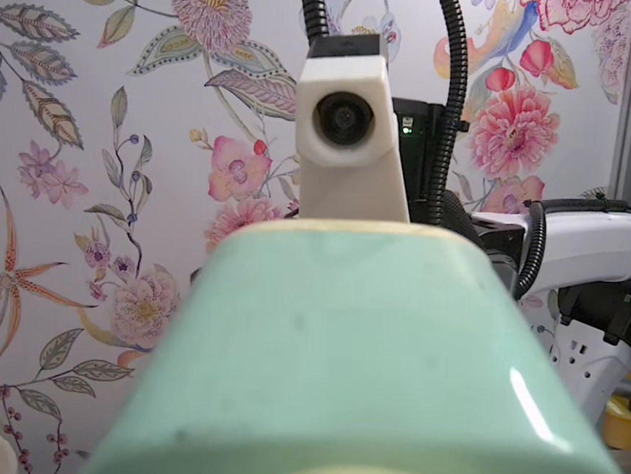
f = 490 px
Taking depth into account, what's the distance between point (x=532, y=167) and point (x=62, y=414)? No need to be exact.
81 cm

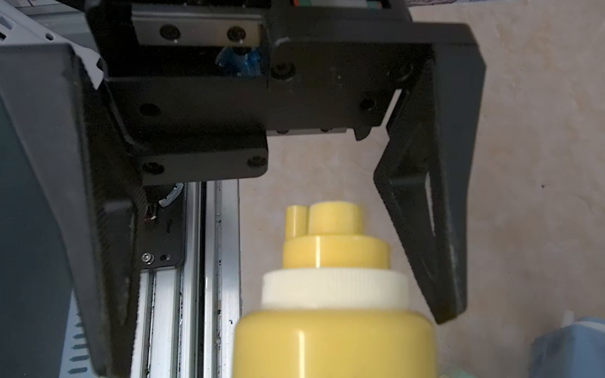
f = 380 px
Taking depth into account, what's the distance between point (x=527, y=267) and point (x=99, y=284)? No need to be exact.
44 cm

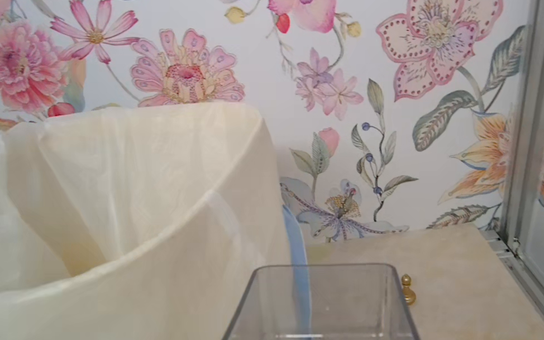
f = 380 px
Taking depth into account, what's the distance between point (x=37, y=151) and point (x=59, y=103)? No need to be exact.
24 cm

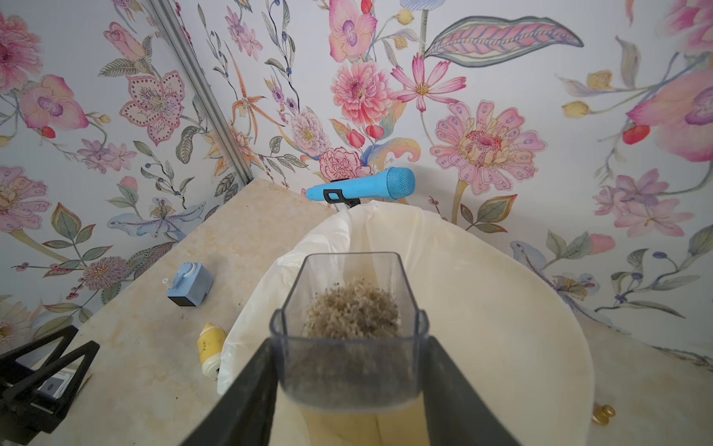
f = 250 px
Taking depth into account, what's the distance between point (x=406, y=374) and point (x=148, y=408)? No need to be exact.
62 cm

